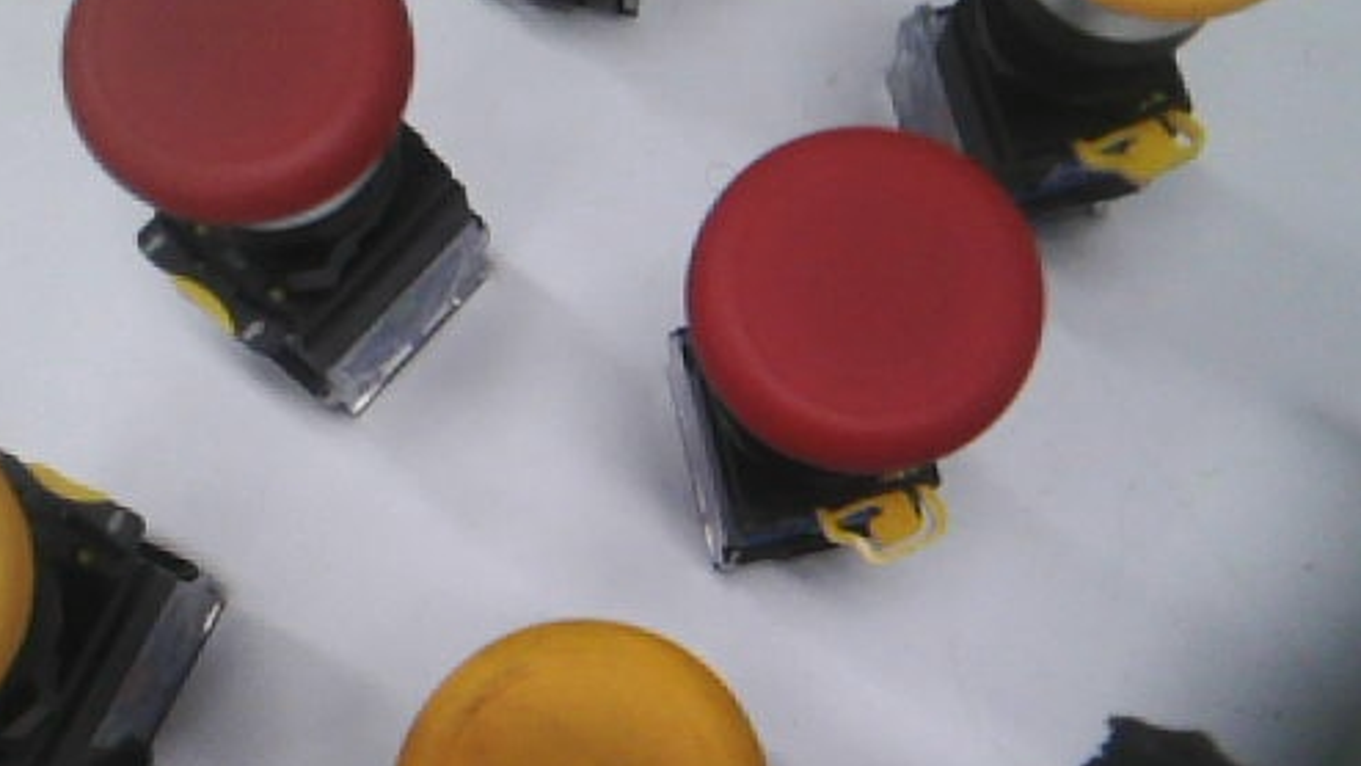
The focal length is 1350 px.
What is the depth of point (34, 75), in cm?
22.7
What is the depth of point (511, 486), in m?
0.214
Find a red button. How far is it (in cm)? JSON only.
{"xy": [866, 290], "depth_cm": 14.3}
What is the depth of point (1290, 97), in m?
0.229
